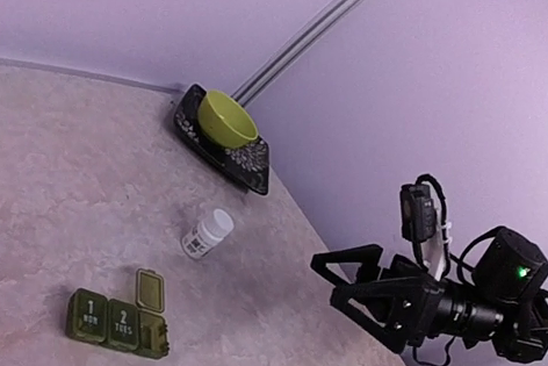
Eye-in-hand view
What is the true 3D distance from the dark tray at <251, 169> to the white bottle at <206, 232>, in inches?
10.9 in
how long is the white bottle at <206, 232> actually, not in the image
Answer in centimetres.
6.5 cm
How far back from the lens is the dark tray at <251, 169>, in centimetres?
69.1 cm
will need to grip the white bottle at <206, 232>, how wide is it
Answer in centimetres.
3.2 cm
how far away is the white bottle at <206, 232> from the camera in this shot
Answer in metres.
0.442 m
